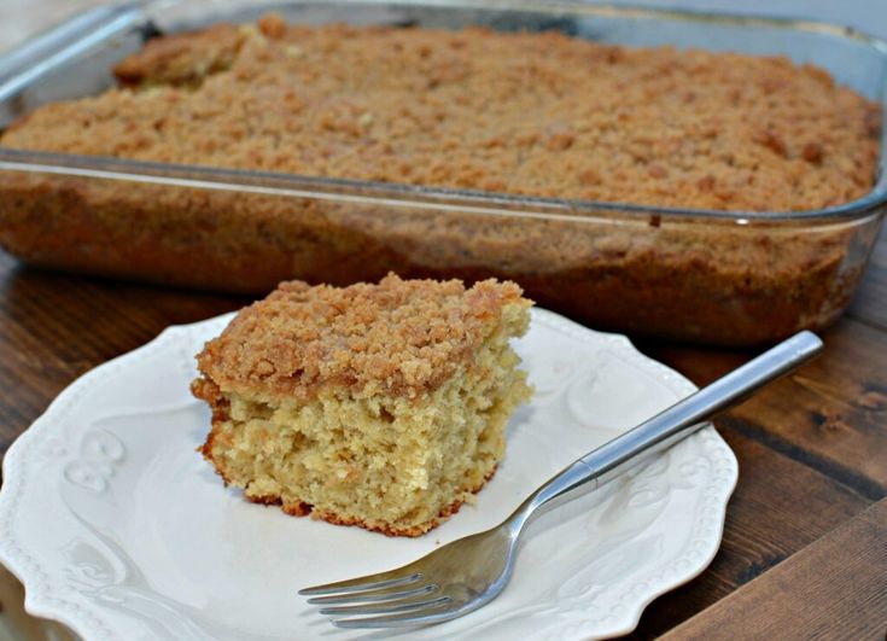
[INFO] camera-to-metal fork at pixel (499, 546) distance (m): 0.419
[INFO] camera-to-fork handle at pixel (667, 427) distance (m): 0.439
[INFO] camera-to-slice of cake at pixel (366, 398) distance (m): 0.426
